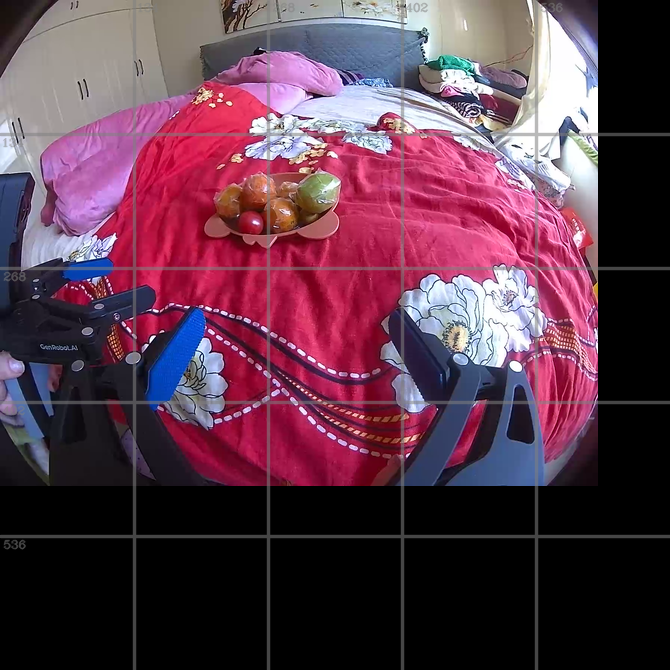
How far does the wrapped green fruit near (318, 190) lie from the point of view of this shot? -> Approximately 23.3 cm.
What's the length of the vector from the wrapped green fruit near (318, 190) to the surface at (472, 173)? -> Approximately 29.5 cm.
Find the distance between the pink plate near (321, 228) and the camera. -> Approximately 23.1 cm.
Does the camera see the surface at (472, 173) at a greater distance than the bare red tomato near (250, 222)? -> Yes.
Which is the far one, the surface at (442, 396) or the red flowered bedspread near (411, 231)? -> The red flowered bedspread near (411, 231).
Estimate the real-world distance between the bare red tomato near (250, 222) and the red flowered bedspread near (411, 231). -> Approximately 16.8 cm.
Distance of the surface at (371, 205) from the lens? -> Approximately 26.7 cm.
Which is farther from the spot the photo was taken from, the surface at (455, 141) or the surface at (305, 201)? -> The surface at (455, 141).
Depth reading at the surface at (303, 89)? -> Approximately 85.7 cm.
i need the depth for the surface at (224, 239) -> Approximately 25.7 cm.
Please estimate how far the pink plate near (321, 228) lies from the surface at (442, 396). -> Approximately 19.2 cm.
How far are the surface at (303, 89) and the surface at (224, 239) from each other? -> Approximately 92.9 cm.
